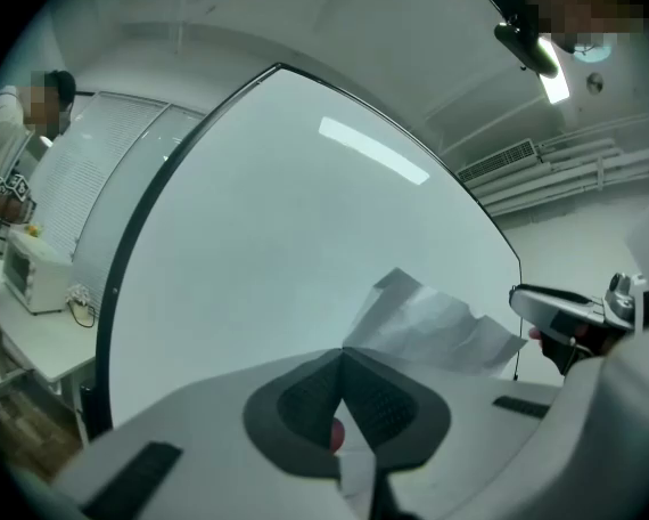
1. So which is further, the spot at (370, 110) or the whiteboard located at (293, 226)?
The spot at (370, 110).
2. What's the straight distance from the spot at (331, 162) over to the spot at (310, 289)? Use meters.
0.173 m.
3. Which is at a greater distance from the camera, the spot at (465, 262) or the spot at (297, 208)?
The spot at (465, 262).
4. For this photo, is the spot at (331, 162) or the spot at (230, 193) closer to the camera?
The spot at (230, 193).
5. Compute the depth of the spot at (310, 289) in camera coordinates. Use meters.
0.183 m.
